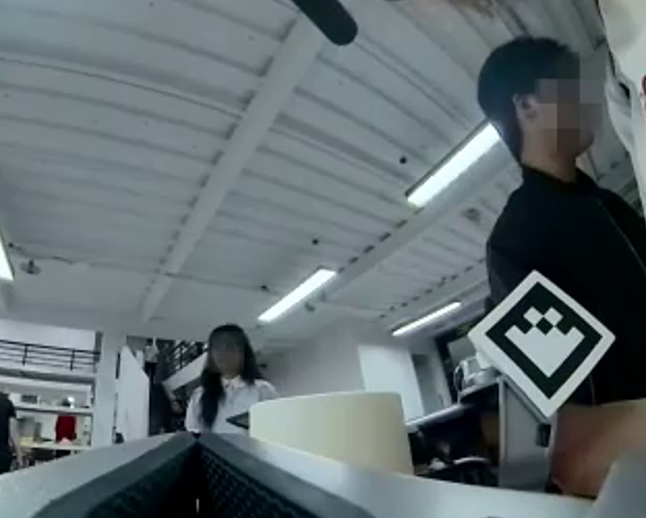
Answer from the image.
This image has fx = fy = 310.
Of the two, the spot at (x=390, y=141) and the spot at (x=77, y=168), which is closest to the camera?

the spot at (x=77, y=168)

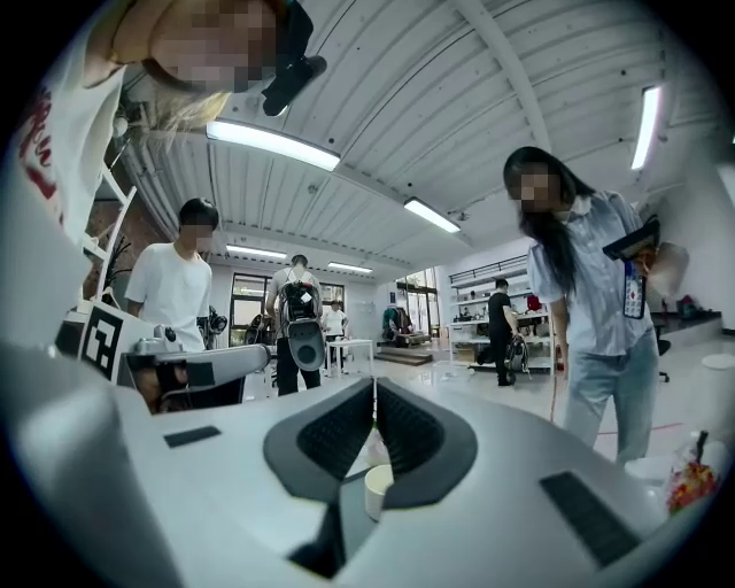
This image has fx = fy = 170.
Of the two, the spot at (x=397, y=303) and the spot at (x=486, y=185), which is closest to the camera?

the spot at (x=486, y=185)

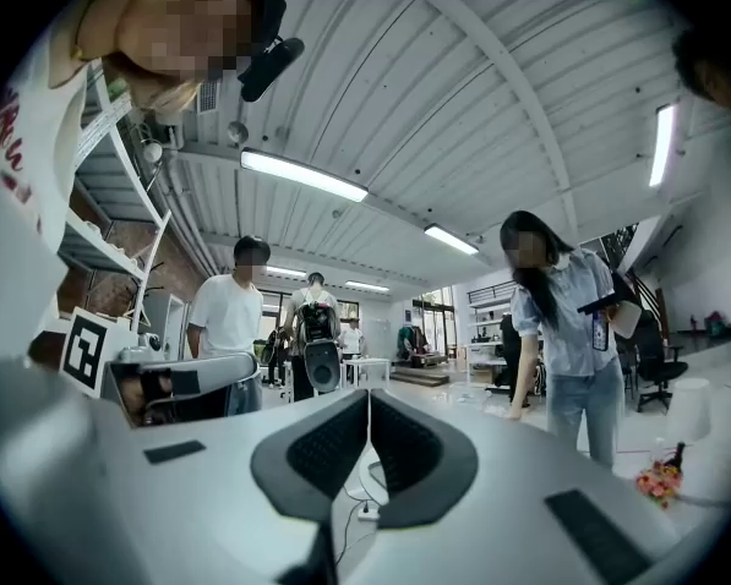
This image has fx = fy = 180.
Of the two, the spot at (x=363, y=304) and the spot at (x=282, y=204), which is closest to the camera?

the spot at (x=282, y=204)

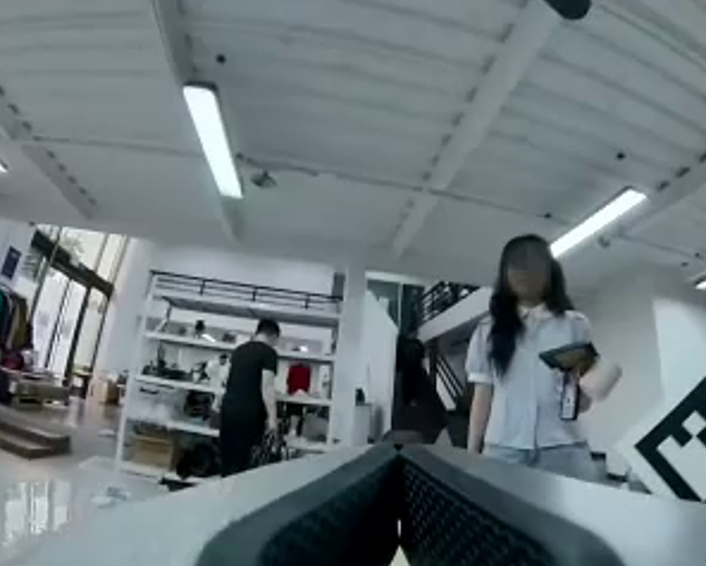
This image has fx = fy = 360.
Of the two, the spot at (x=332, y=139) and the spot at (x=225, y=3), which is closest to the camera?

the spot at (x=225, y=3)

